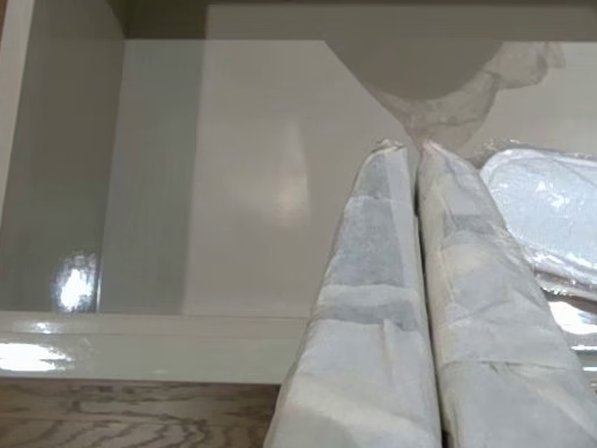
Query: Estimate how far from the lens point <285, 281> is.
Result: From the viewpoint of this photo, point <285, 281> is 52.5 cm away.
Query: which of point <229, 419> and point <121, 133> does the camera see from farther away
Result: Ranking point <229, 419> and point <121, 133> by depth, the farther comes out as point <229, 419>.
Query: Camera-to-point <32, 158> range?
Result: In this image, the depth of point <32, 158> is roughly 43.2 cm.
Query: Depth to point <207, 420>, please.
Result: From the viewpoint of this photo, point <207, 420> is 91.5 cm away.
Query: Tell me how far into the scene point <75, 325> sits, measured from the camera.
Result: The depth at point <75, 325> is 37.4 cm.
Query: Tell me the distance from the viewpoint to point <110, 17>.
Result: The depth of point <110, 17> is 55.1 cm.
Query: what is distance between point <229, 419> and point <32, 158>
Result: The segment joining point <229, 419> and point <32, 158> has a length of 55.5 cm.
